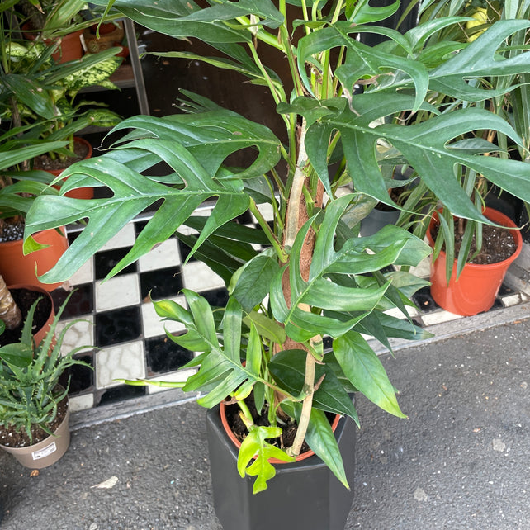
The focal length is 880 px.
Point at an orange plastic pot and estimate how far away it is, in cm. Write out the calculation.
Position in the image: (472, 276)
Edges: (442, 308), (516, 227)
Size in the image = sqrt((516 - 442)^2 + (308 - 227)^2) = 110 px
Actual size: about 25.0 cm
Depth = focal length * actual size / size in the image = 880 * 25.0 / 110 = 200.0 cm
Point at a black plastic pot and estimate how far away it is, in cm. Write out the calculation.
Position in the image: (282, 506)
Edges: (213, 481), (343, 527)
Size in the image = sqrt((343 - 213)^2 + (527 - 481)^2) = 138 px
Actual size: about 23.1 cm
Depth = focal length * actual size / size in the image = 880 * 23.1 / 138 = 147.3 cm
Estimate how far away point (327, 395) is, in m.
1.35
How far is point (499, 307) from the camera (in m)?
2.09
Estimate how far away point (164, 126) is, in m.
1.08
